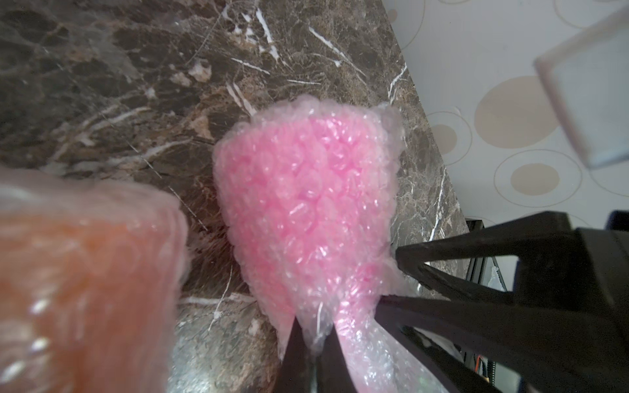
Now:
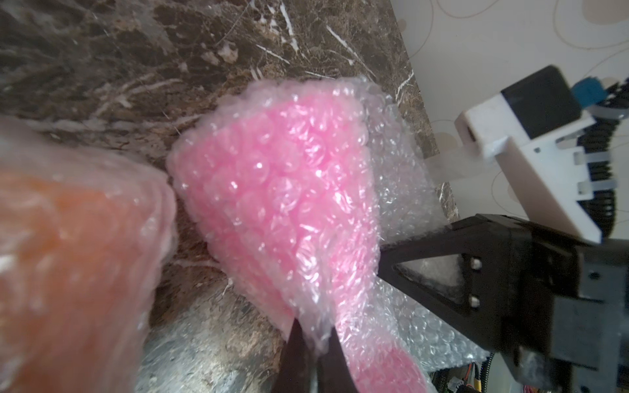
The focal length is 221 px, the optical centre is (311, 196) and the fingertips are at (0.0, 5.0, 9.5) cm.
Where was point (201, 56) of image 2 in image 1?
[170, 78]
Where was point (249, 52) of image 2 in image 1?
[223, 67]
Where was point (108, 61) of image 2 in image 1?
[64, 98]
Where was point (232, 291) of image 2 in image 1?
[219, 325]
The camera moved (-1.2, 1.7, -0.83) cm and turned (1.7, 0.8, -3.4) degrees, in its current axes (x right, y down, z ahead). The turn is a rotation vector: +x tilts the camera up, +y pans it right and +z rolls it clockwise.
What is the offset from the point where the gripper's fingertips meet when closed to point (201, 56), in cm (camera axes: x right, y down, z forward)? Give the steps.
In image 1: (170, 78)
Lens distortion: small
With the camera's turn undone = (170, 78) rotated by (-1.7, -0.8, 3.4) degrees = (175, 77)
Shift in x = 175 − 201 = -26 px
Pixels from centre = 175 − 311 = -136 px
Depth = (focal length × move right − pixels from centre × move ahead) ÷ shift = (221 × (-1.2) − (-136) × (-0.83)) ÷ (-26) = (-265.2 − 112.88) ÷ (-26) = -378.08 ÷ (-26) = 14.5 cm
Right of the camera ≈ -7.3 cm
Down from the camera ≈ -8.6 cm
Offset = (right, down, depth) − fingertips = (-7.3, -8.6, 14.5) − (0.0, 5.0, 9.5) = (-7.3, -13.6, 5.0) cm
Between the fingers? no
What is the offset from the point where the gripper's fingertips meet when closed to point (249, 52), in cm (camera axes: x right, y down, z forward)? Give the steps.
In image 1: (223, 67)
Lens distortion: small
With the camera's turn undone = (223, 67) rotated by (-1.7, -0.8, 3.4) degrees = (228, 70)
Shift in x = 228 − 249 = -21 px
Pixels from centre = 228 − 311 = -83 px
Depth = (focal length × move right − pixels from centre × move ahead) ÷ shift = (221 × (-1.2) − (-83) × (-0.83)) ÷ (-21) = (-265.2 − 68.89) ÷ (-21) = -334.09 ÷ (-21) = 15.9 cm
Right of the camera ≈ -4.5 cm
Down from the camera ≈ -9.7 cm
Offset = (right, down, depth) − fingertips = (-4.5, -9.7, 15.9) − (0.0, 5.0, 9.5) = (-4.5, -14.7, 6.4) cm
Between the fingers? no
